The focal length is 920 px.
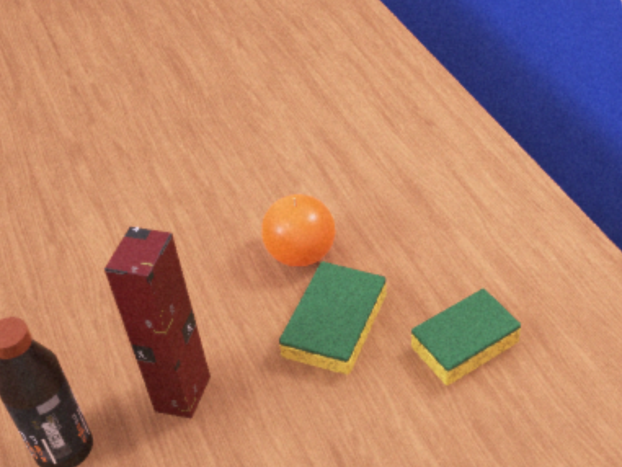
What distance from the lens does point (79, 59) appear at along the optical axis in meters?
1.269

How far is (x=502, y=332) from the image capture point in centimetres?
85.3

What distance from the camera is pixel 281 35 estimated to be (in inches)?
50.36

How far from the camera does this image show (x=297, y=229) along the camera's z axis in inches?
36.37

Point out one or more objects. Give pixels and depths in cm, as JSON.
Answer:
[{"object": "bottle", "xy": [38, 397], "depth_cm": 75.4}, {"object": "sponge", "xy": [333, 317], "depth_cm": 88.6}, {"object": "box", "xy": [159, 319], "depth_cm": 75.2}]

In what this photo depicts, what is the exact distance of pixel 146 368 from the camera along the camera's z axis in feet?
2.659

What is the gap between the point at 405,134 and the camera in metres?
1.110

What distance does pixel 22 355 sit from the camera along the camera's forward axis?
73.5cm
